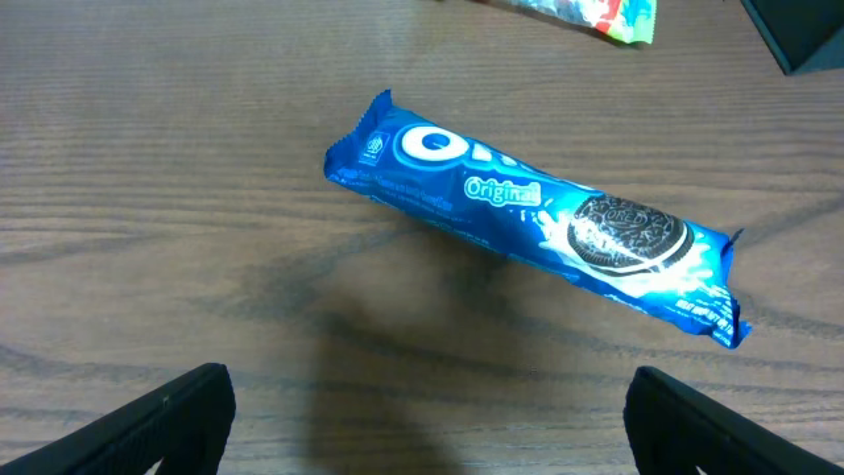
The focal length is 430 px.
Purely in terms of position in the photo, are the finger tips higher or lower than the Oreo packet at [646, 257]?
The finger tips are lower in the photo.
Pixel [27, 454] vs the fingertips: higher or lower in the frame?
Pixel [27, 454] is lower in the frame.
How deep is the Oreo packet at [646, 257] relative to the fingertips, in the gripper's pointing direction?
Still 3.0 in.
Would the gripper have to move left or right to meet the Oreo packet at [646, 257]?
Should be right.
